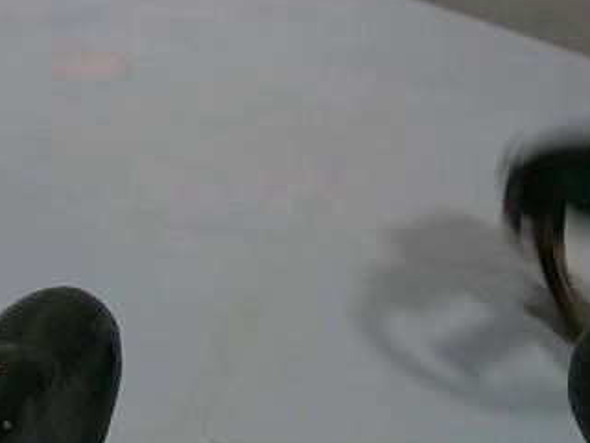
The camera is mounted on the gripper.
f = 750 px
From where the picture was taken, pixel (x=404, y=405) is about 20.0 centimeters away.
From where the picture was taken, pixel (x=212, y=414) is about 18.9 centimeters away.
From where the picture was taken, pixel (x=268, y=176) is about 32.3 centimeters away.
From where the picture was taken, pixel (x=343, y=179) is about 32.8 centimeters away.
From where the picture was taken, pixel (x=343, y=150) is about 36.0 centimeters away.
